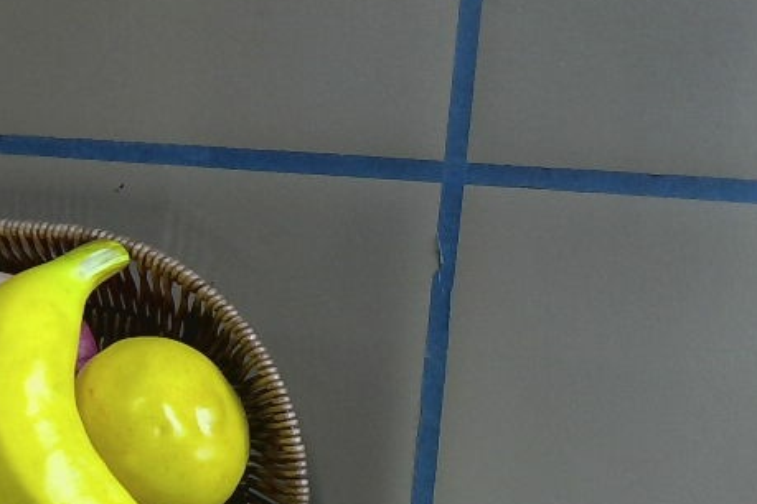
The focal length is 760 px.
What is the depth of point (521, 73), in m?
0.34
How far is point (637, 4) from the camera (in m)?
0.34
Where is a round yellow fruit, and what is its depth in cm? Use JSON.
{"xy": [164, 419], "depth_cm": 28.2}
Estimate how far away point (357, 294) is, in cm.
35.2
